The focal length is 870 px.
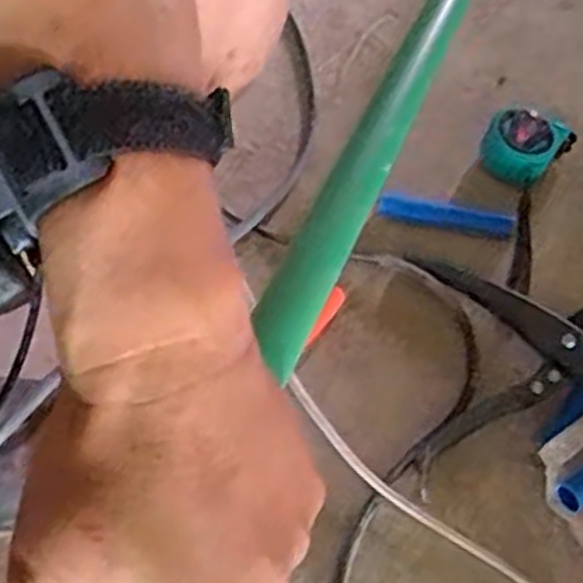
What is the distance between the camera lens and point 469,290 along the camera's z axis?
0.63 metres

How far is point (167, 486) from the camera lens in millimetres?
253

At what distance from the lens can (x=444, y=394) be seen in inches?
23.58

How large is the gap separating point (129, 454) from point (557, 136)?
52.2 cm

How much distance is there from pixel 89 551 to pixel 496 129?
1.733 ft

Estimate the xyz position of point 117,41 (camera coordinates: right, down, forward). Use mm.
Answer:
(-51, -74, 259)

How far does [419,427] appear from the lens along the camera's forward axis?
587 mm

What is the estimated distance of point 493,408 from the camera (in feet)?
1.90

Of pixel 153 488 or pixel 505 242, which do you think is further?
pixel 505 242

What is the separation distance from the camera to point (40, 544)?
25.4 centimetres

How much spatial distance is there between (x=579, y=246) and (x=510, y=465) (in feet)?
0.65

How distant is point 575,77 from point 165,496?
0.62m

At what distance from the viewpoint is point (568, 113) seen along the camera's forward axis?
2.413 feet

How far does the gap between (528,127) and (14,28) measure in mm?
504

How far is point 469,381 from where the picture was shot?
0.60 meters

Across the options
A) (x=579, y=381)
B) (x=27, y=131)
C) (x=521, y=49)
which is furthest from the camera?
(x=521, y=49)

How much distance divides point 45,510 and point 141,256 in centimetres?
7.8

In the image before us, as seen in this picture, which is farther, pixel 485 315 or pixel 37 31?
pixel 485 315

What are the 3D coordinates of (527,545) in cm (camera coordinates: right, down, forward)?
(15.2, 16.4, 55.3)

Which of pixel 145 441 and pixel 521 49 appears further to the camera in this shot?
pixel 521 49

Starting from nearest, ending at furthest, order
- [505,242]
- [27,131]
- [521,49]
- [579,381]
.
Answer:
[27,131]
[579,381]
[505,242]
[521,49]

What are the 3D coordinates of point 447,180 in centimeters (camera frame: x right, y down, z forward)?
(13.2, -9.4, 72.6)

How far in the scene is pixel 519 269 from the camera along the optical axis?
66.7cm
